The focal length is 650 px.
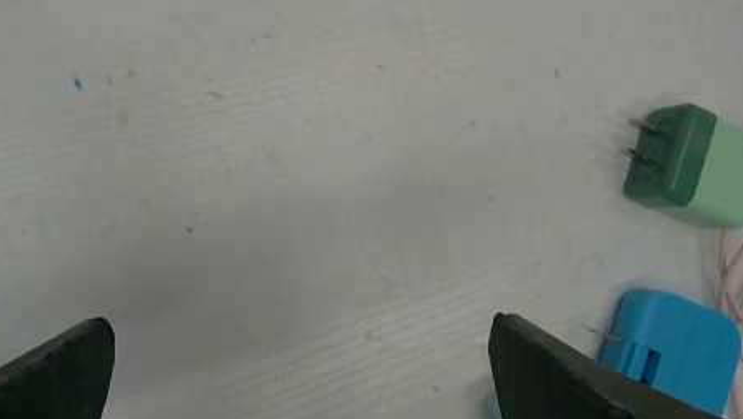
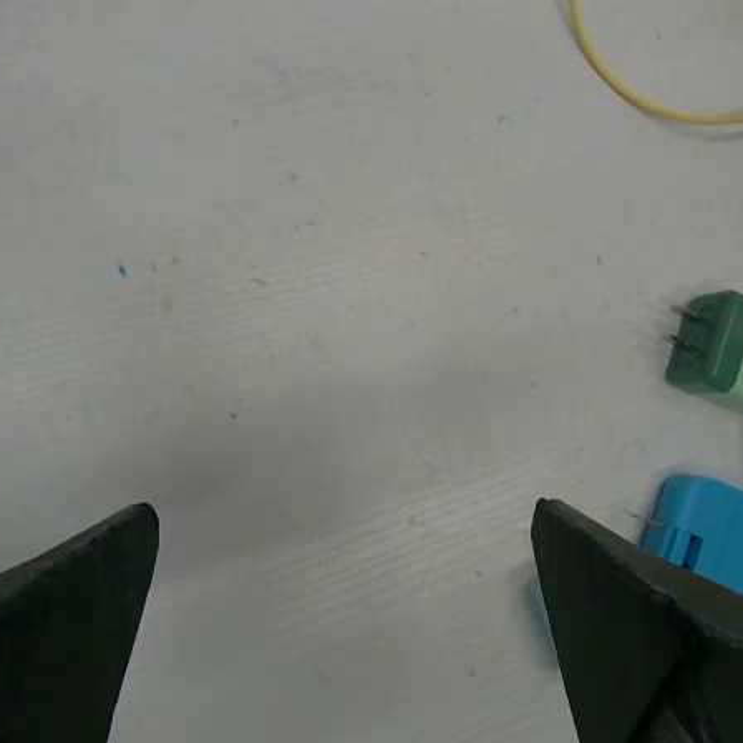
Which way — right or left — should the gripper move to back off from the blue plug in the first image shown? left
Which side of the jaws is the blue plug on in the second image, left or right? right
